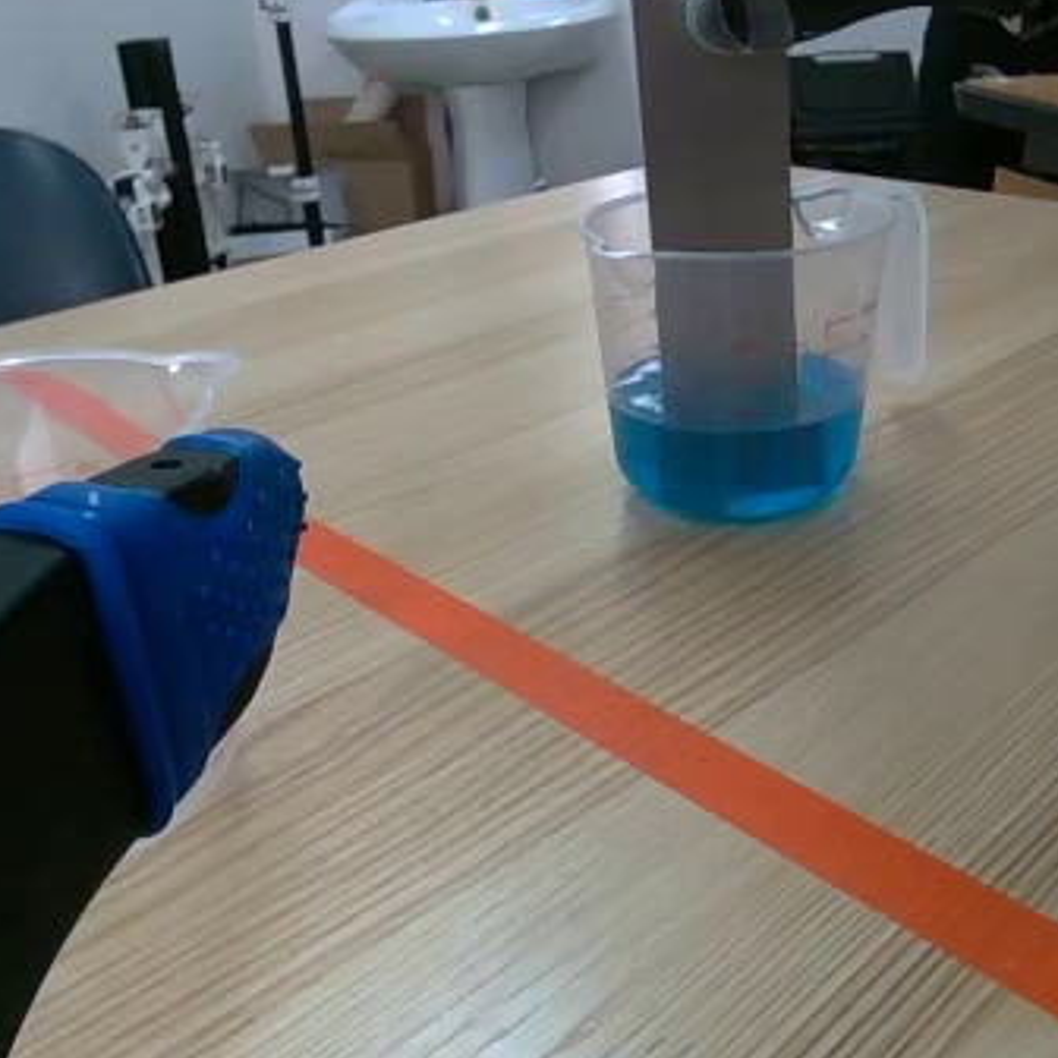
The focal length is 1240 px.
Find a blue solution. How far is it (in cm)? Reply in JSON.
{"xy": [773, 467], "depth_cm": 36.4}
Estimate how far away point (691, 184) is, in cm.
35.7
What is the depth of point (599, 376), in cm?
50.1
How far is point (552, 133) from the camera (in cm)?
272.2
